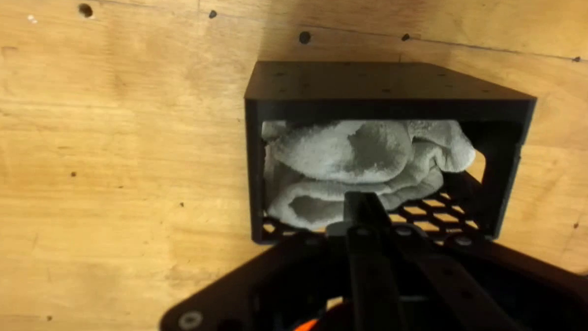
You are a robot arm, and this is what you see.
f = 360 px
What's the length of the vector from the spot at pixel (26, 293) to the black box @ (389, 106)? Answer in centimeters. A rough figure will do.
40 cm.
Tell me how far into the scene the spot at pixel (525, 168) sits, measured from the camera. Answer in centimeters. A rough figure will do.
33 cm.
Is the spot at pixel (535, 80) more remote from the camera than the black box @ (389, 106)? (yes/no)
Yes.
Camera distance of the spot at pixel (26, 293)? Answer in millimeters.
359 mm.
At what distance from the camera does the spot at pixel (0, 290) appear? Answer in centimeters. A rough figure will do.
36 cm.
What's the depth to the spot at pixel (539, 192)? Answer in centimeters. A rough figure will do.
34 cm.
